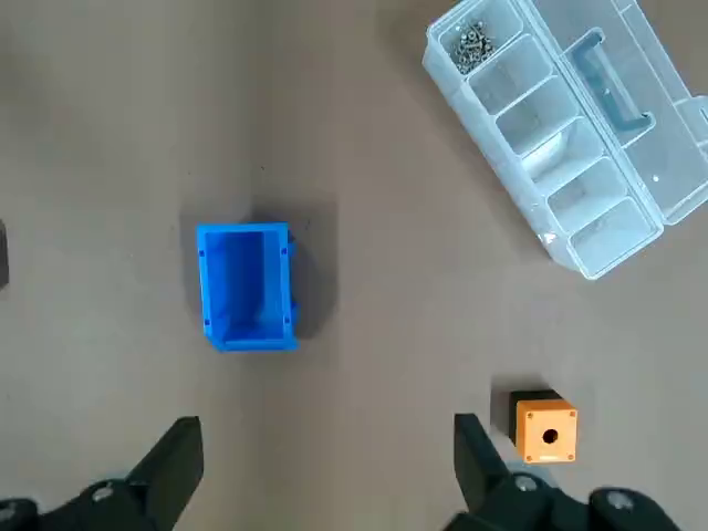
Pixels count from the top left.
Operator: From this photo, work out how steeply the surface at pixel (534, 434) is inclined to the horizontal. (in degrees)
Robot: 4 deg.
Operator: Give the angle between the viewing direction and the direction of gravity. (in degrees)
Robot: 8 deg.
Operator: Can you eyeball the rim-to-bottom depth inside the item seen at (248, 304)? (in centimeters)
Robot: 7.6 cm.
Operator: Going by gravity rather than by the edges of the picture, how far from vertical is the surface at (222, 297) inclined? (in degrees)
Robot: 7 deg.
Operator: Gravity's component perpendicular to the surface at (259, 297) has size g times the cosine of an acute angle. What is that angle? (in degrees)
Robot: 0 deg.
